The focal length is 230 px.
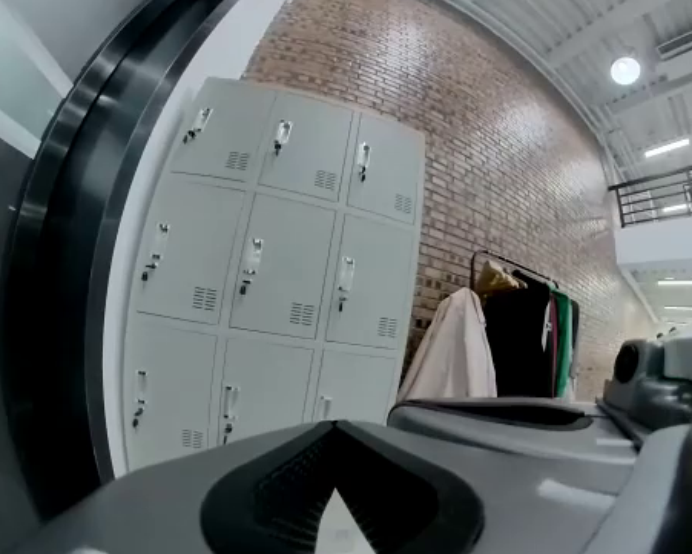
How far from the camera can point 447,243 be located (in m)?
1.41

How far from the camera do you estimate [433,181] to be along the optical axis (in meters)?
1.44

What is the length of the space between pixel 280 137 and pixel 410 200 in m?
0.51

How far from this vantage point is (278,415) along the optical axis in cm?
60.1

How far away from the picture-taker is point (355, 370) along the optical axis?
0.69 metres

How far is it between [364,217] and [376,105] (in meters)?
1.15

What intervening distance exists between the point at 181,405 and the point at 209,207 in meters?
0.60

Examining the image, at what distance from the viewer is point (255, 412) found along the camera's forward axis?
58.2 cm

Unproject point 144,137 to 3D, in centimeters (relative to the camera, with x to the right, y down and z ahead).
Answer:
(-54.0, -41.6, 47.6)

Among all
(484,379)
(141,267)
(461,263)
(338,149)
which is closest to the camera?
(141,267)

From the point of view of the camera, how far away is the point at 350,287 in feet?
2.39

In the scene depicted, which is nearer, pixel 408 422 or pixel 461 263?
pixel 408 422

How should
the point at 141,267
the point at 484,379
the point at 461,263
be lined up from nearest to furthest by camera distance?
the point at 141,267, the point at 484,379, the point at 461,263

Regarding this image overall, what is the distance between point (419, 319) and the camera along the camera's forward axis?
1278mm

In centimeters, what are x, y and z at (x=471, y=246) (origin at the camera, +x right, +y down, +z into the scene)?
(83.9, -22.2, 147.7)

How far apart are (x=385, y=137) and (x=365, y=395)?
3.123ft

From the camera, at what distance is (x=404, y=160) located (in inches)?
34.16

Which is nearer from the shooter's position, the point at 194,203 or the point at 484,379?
the point at 194,203

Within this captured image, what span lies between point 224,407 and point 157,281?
16.67 inches

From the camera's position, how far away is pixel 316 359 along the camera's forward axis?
2.177 feet

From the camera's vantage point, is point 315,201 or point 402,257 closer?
point 315,201

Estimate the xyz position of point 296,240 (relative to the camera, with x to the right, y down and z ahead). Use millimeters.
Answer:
(-147, -114, 696)

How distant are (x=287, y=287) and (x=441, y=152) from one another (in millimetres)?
1492
